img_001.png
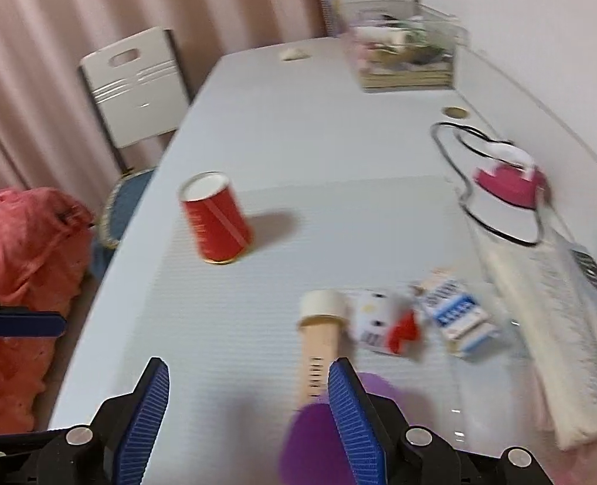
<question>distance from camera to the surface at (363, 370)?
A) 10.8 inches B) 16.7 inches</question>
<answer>A</answer>
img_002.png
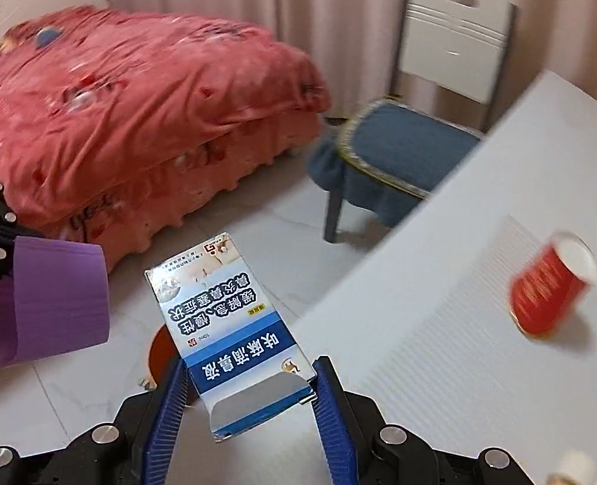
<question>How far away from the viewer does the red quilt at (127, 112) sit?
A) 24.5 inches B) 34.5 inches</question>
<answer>B</answer>
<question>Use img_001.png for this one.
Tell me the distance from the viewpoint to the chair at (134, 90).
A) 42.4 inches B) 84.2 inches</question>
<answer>A</answer>
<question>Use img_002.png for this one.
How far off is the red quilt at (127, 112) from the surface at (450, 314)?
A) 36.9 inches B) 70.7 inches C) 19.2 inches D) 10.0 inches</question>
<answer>A</answer>
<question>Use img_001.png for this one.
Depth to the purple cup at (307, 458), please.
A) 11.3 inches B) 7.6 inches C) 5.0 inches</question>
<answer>B</answer>
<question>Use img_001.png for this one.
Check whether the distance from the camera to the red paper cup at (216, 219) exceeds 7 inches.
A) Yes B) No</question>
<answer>A</answer>
